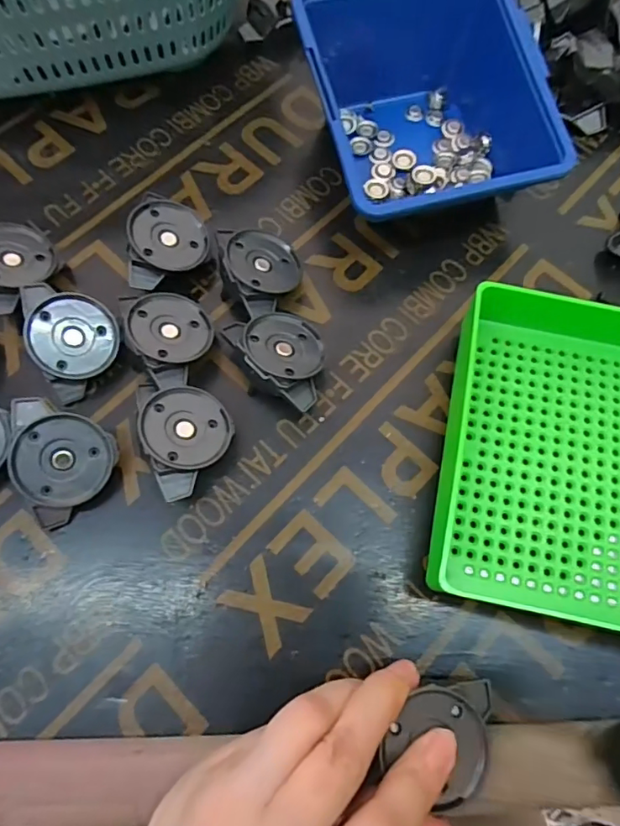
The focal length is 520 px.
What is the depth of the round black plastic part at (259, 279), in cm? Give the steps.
Edges: (254, 230), (254, 318)
Actual size ~ 4.8 cm
Apparent size = 318 - 230 = 88 px
Depth = focal length * actual size / apparent size = 520 * 4.8 / 88 = 28.4 cm
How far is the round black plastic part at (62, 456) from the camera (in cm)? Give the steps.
Edges: (47, 400), (47, 530)
Actual size ~ 6.1 cm
Apparent size = 530 - 400 = 130 px
Depth = focal length * actual size / apparent size = 520 * 6.1 / 130 = 24.4 cm
